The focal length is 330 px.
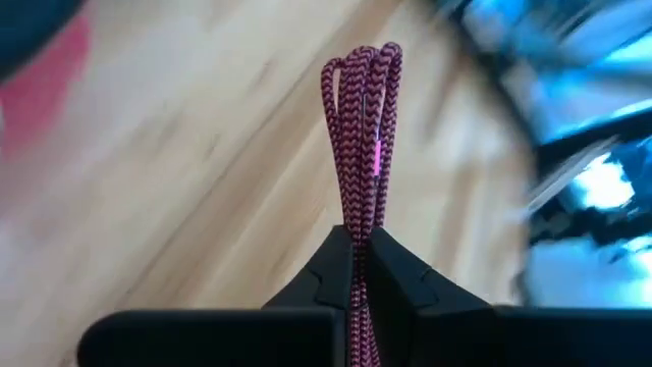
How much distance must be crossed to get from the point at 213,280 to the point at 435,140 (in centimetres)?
28.3

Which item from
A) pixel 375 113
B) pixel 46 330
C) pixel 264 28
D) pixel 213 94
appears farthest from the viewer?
pixel 264 28

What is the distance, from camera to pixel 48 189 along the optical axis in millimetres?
155

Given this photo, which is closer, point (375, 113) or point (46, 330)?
point (375, 113)

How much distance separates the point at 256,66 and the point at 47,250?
0.169 meters

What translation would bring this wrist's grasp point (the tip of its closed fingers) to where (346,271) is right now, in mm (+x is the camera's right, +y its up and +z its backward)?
(-6, 0, 36)

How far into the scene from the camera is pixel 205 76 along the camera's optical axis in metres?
0.217

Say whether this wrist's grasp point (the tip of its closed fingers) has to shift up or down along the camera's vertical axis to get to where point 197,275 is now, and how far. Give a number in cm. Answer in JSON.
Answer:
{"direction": "down", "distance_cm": 3.2}

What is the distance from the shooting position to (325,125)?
27.4 centimetres

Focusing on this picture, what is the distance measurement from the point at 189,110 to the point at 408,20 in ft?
0.990

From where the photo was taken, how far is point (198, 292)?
0.186 metres

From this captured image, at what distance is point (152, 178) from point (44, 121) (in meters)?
0.054

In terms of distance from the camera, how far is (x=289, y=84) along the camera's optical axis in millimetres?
260

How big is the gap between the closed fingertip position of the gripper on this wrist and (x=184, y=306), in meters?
0.123

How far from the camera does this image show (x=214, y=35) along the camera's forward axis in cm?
22.8

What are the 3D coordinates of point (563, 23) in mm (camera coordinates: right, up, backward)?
(329, 227, -456)

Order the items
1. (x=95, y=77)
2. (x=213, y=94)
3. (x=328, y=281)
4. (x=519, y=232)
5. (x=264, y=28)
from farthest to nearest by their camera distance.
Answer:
(x=519, y=232), (x=264, y=28), (x=213, y=94), (x=95, y=77), (x=328, y=281)

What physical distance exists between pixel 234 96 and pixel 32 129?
11.1 cm

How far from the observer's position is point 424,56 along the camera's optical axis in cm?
39.9

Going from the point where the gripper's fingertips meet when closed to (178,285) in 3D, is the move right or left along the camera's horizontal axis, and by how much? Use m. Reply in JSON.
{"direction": "left", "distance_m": 0.092}

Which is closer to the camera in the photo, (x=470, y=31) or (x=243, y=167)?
(x=243, y=167)

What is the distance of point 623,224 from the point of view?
607 millimetres

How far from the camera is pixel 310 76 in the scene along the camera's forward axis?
0.275 meters

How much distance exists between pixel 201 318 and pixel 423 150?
1.129 feet

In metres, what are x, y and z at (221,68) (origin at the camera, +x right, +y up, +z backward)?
(-0.073, 0.081, -0.226)

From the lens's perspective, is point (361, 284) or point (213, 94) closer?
point (361, 284)

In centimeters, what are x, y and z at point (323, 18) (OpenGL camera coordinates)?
(-0.4, 15.3, -30.1)
